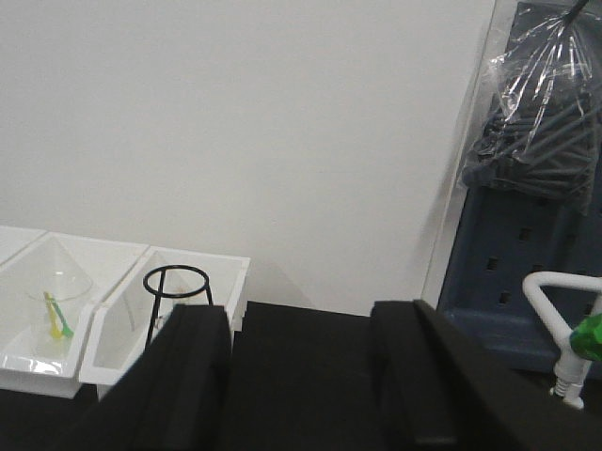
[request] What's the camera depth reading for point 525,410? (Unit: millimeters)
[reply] Approximately 71 mm.
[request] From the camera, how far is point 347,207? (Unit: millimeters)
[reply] Approximately 739 mm.
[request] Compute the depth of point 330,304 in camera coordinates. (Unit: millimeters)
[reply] Approximately 802 mm.
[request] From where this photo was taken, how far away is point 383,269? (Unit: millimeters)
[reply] Approximately 774 mm.
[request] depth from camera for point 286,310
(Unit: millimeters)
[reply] Approximately 791 mm.
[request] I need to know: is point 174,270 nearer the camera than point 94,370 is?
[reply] No.
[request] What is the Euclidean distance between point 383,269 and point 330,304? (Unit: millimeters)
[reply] Approximately 111 mm.
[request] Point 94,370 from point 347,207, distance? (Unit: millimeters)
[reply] Approximately 416 mm.
